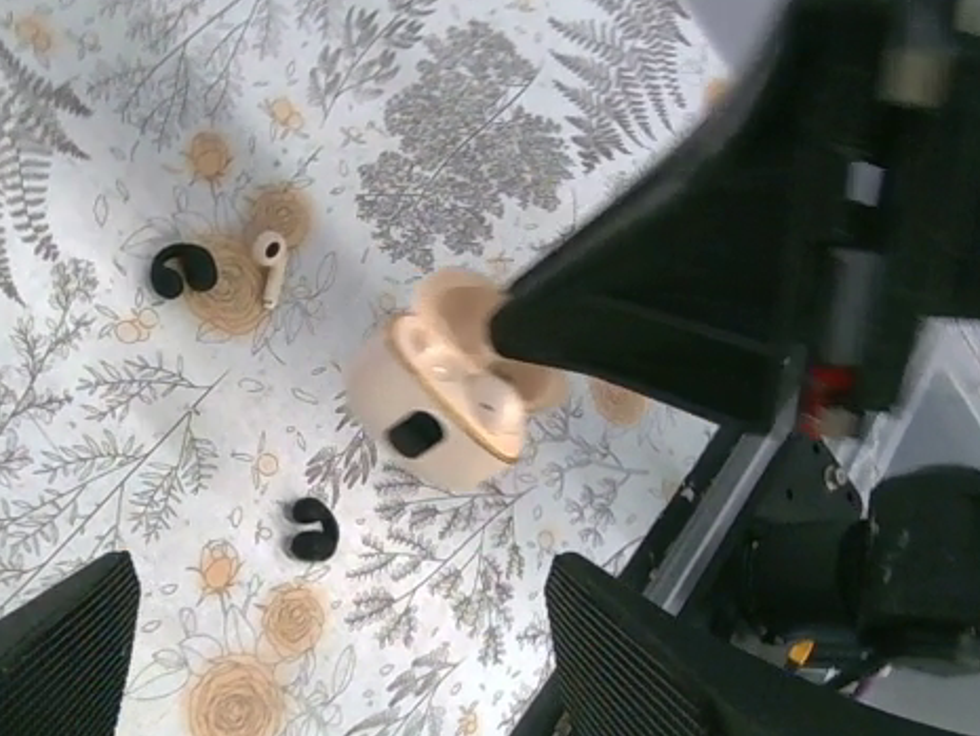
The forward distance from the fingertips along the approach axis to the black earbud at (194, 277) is 205 millimetres.
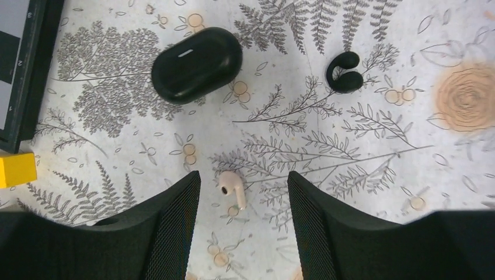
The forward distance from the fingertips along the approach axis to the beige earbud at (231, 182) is 16 millimetres.
